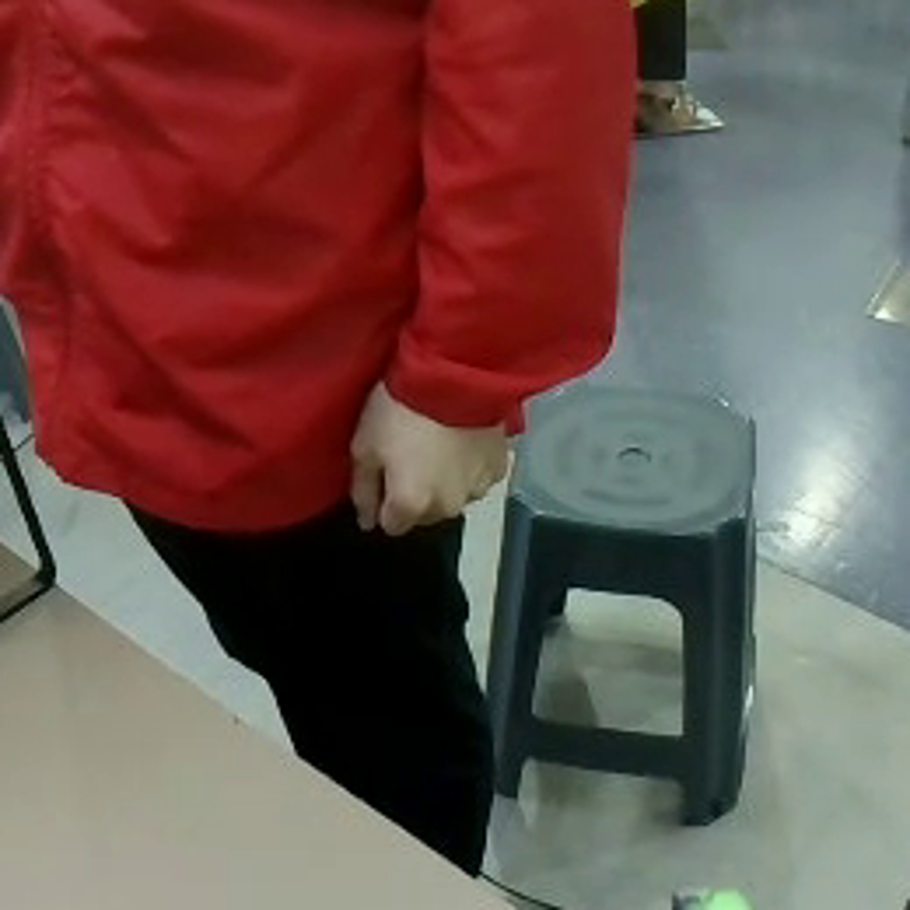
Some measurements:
Would the camera flash's light be stronger by the time it reached the dark stool seen at x=635, y=484 than at the red jacket seen at x=285, y=1?
A: no B: yes
A
If a tool must reach the dark stool seen at x=635, y=484 from the side not facing the red jacket seen at x=285, y=1, is that right or left, from the camera's view?
A: right B: left
A
To touch the red jacket seen at x=285, y=1, would the camera have to travel farther than the dark stool seen at x=635, y=484 is from it?
A: yes B: no
B
Compared with the red jacket seen at x=285, y=1, which side edge of the frame is the dark stool seen at x=635, y=484 farther from, right or left?
A: left B: right
A
